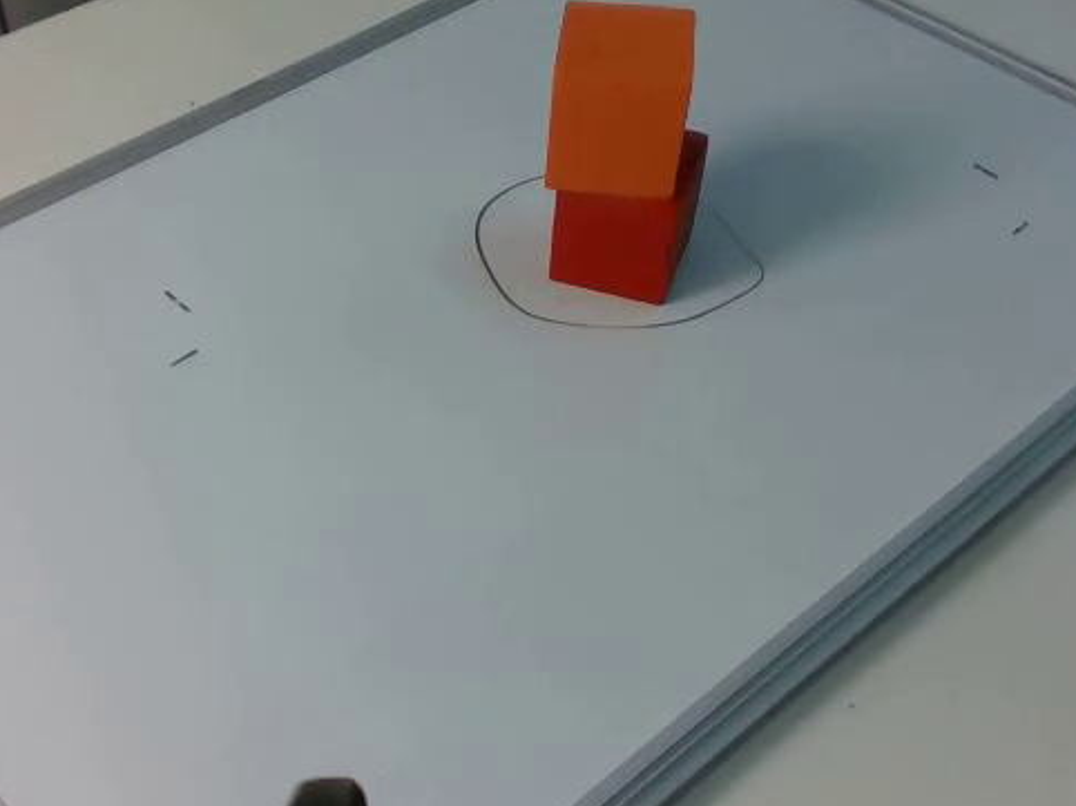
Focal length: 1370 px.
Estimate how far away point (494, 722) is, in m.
0.438
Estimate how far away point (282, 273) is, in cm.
58.1
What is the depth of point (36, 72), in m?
0.698
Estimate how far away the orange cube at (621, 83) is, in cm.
49.8
